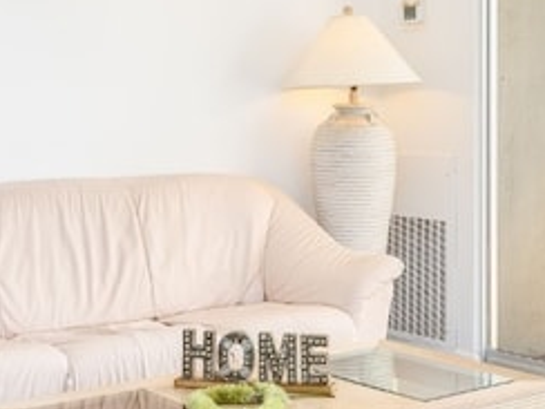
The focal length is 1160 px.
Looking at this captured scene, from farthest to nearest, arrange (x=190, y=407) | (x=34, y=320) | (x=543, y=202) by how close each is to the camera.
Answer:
(x=543, y=202), (x=34, y=320), (x=190, y=407)

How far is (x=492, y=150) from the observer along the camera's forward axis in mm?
4754

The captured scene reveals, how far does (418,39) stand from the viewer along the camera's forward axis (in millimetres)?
4963

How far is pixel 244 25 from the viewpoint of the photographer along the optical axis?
486 cm

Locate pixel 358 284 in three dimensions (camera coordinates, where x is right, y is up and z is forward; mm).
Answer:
(295, -274, 4001)

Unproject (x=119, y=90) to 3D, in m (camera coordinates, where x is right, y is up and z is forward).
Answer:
(-0.58, 0.44, 4.57)

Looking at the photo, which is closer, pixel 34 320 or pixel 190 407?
pixel 190 407

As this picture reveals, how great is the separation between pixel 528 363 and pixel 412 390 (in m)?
1.90

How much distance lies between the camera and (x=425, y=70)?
4.93 meters

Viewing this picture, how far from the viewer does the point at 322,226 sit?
4775 mm

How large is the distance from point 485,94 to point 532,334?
1002 millimetres

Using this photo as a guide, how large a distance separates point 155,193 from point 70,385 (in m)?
1.07

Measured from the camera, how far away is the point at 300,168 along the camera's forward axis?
5069 mm

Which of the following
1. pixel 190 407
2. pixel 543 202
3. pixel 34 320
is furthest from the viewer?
pixel 543 202

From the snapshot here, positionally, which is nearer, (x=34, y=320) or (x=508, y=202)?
(x=34, y=320)

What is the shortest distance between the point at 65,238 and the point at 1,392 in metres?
0.88

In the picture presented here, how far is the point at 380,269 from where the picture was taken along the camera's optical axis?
13.3ft

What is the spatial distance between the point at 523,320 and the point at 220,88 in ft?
5.18

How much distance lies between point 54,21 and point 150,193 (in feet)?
2.40

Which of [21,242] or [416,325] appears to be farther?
[416,325]

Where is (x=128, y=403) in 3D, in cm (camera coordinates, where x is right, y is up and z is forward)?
(-33, -46, 283)

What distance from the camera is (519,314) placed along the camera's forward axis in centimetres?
479

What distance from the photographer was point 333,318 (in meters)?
3.95
